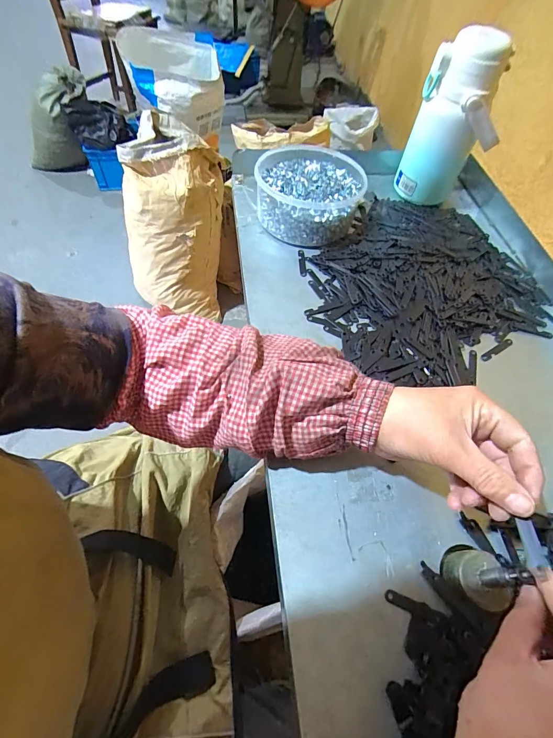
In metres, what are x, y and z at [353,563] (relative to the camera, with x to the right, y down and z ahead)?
(0.061, 0.155, 0.279)

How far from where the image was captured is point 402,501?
310 mm

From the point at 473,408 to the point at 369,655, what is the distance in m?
0.19

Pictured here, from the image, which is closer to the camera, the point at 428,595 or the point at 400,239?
the point at 428,595

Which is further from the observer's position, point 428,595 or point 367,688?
point 428,595

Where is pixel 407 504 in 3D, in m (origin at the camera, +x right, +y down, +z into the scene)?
(0.116, 0.119, 0.310)

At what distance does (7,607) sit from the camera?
0.633ft

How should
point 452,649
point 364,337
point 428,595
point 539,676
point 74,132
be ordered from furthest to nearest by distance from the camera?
point 74,132
point 364,337
point 428,595
point 452,649
point 539,676

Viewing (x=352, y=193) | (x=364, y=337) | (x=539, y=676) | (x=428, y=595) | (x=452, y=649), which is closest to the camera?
(x=539, y=676)

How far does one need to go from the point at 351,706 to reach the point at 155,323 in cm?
31.2

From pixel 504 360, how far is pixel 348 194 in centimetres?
28.4

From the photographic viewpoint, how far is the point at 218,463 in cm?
56.2

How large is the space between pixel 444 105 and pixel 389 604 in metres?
0.59

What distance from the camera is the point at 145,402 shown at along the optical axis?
0.970 ft

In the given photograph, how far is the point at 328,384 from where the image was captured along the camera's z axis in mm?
260

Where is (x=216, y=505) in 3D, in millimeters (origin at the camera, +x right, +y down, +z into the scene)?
(-92, 209, 539)

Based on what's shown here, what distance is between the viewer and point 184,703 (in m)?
0.39

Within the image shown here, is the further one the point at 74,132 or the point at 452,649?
the point at 74,132

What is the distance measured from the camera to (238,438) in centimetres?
27.9

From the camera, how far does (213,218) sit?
120.1 cm

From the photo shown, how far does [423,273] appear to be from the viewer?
456 millimetres

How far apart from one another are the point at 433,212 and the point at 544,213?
1.07 metres

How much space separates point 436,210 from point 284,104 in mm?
2364
